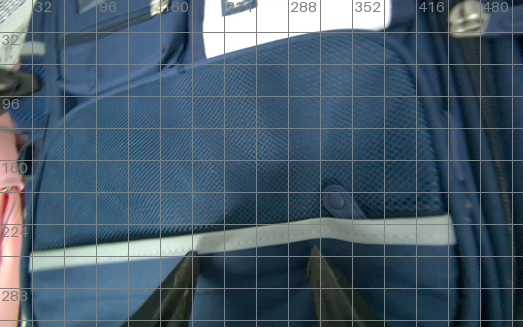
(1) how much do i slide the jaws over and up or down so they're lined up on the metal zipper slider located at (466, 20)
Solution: The offset is 8.5 centimetres to the right and 10.2 centimetres up.
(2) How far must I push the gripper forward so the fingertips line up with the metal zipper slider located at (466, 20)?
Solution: About 2.8 centimetres.
